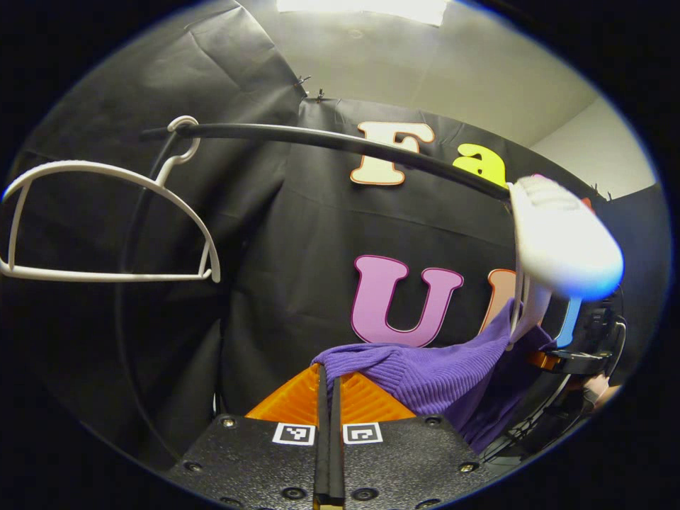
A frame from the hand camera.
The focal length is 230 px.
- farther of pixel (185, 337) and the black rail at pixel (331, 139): pixel (185, 337)
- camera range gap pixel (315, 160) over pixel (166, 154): 507 millimetres
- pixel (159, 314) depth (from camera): 328 millimetres
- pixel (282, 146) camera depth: 618 millimetres
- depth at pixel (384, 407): 81 millimetres
